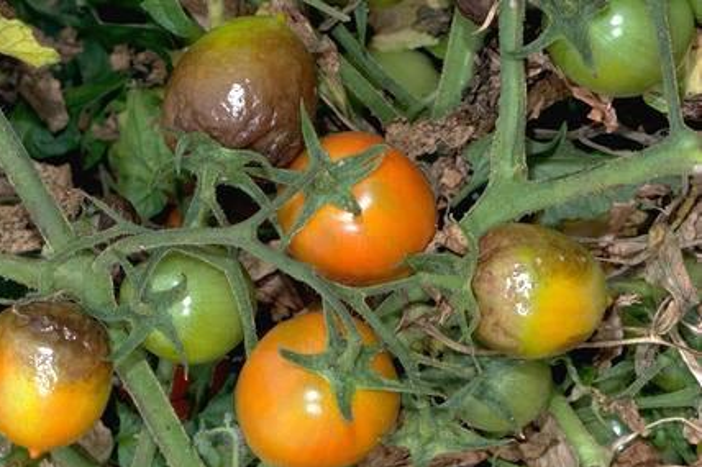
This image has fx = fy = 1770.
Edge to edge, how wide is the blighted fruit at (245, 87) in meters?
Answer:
Best guess: 0.049 m.
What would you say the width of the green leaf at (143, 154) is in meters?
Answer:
0.025 m wide.
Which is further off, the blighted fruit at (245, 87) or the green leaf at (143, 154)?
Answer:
The green leaf is deeper.
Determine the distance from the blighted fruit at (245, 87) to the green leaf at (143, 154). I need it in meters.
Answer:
approx 0.113 m
